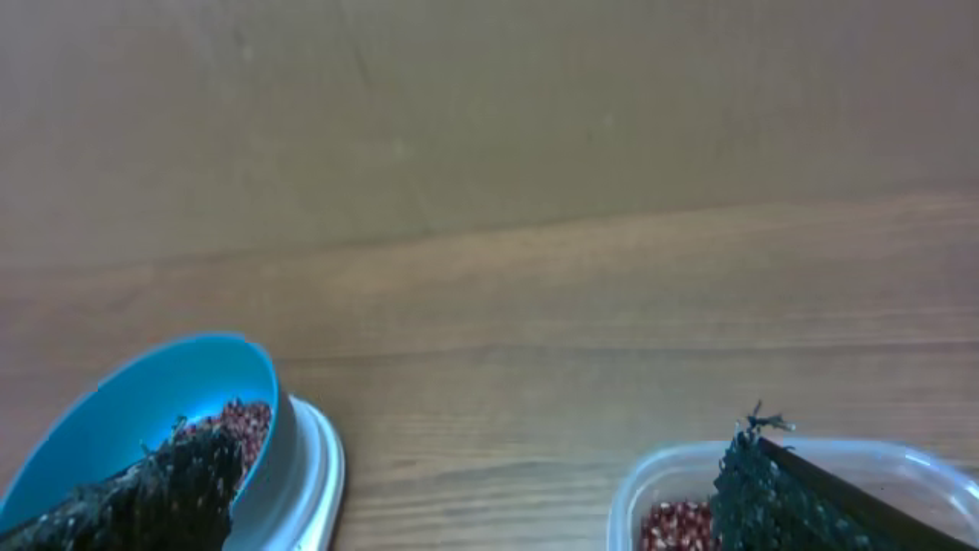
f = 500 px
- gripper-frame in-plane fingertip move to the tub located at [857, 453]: Right by 0.173 m / down by 0.101 m
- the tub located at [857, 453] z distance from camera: 0.229 m
